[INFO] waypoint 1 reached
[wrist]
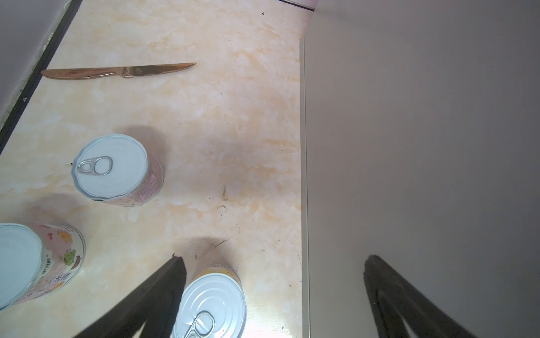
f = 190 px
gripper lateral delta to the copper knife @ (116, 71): 254 mm left.
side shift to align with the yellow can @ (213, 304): 62 mm left.
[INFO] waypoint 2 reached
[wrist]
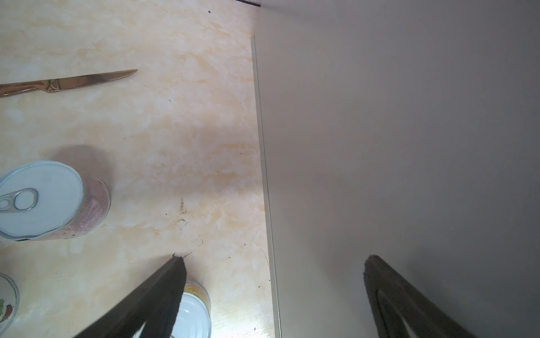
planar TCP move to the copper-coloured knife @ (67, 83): 307 mm left / 57 mm up.
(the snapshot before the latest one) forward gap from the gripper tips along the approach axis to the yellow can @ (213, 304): 54 mm.
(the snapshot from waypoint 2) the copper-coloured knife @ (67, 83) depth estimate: 284 mm.
